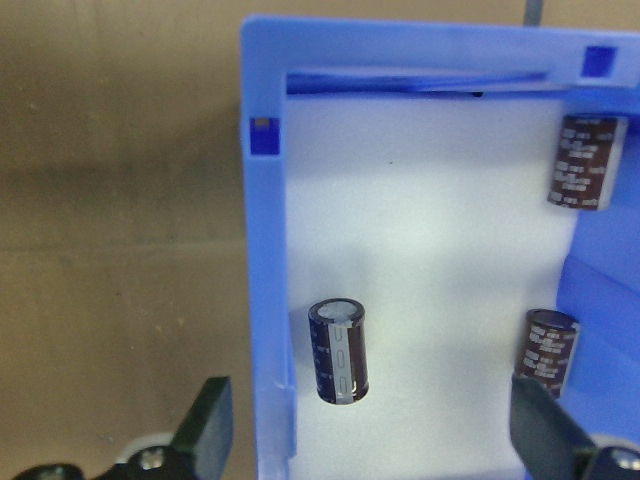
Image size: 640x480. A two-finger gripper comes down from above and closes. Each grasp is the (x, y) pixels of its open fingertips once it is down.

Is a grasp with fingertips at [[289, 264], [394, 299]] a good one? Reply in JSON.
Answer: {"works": false, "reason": "slips"}

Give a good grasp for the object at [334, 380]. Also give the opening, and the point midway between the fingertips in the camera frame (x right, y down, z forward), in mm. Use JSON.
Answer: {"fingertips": [[291, 346], [378, 338]], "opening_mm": 52, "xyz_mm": [6, 61, 276]}

